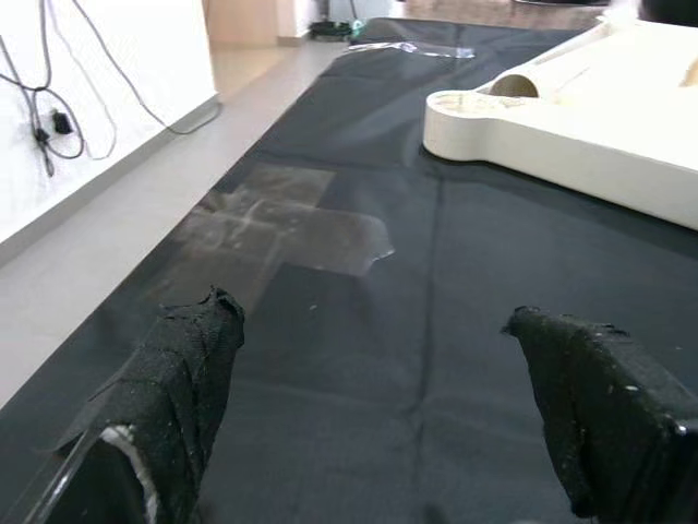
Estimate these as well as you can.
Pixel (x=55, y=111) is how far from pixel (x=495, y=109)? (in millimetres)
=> 1599 millimetres
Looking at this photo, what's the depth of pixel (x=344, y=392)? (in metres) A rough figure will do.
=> 0.17 metres from the camera.
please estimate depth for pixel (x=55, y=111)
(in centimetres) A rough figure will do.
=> It's 144 centimetres away.
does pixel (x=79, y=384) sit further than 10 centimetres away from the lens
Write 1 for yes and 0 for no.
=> 1
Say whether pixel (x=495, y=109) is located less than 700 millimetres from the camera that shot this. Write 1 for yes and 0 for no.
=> 1
